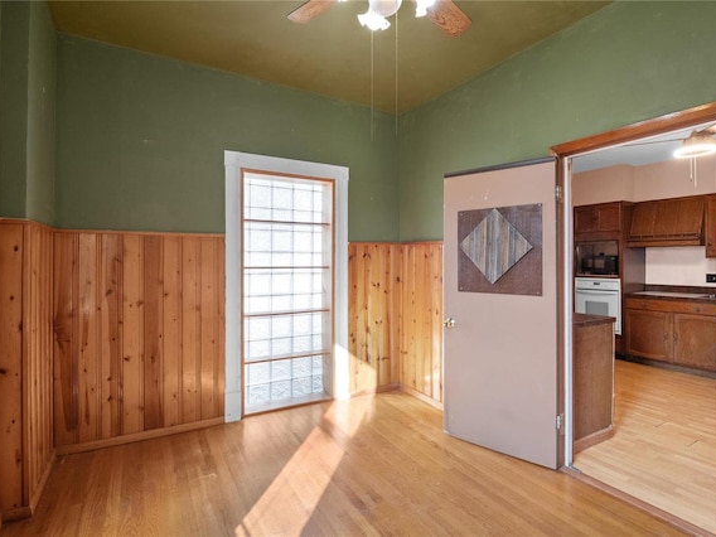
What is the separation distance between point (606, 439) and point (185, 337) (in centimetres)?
342

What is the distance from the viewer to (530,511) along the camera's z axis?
2.16 meters

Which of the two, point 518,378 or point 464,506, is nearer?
point 464,506

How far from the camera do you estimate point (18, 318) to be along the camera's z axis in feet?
7.25

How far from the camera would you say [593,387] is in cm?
297

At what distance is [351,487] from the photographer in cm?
243

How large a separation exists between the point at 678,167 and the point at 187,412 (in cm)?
661

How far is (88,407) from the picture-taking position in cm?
294

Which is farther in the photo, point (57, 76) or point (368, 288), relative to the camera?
point (368, 288)

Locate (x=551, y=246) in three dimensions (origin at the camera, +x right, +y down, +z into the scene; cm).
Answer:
(128, -15, 258)

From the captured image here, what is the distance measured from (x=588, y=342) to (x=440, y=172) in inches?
76.1

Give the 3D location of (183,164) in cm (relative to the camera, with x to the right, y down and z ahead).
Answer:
(-141, -84, 325)

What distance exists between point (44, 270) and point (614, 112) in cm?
372

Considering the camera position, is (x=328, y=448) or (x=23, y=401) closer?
(x=23, y=401)

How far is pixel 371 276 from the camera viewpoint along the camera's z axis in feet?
13.5

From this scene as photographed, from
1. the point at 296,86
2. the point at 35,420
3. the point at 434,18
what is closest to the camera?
the point at 434,18

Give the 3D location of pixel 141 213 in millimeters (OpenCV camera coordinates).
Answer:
(-1663, -423, 3110)

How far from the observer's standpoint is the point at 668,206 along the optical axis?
531cm

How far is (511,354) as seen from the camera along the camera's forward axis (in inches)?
109

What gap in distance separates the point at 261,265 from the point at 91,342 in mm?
1419

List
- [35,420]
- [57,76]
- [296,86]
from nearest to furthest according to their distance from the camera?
[35,420] → [57,76] → [296,86]

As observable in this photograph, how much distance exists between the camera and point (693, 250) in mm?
5143

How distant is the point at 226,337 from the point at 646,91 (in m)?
3.40
